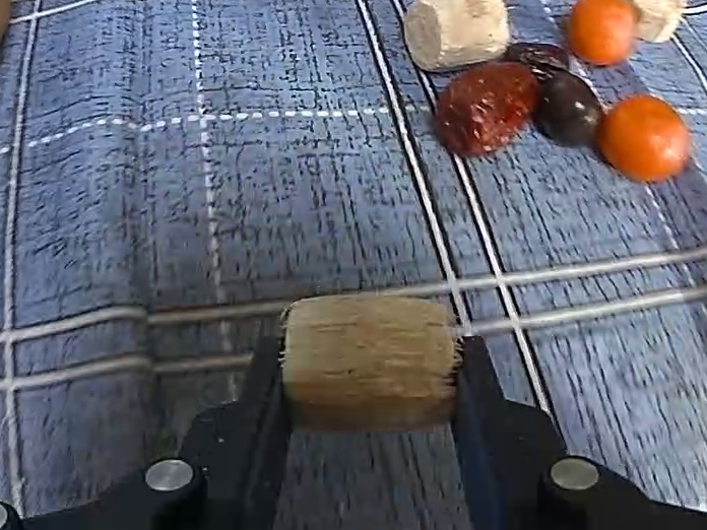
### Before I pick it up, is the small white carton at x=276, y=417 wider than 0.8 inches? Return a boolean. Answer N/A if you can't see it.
N/A

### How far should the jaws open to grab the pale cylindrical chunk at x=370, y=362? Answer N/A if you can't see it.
about 1.2 inches

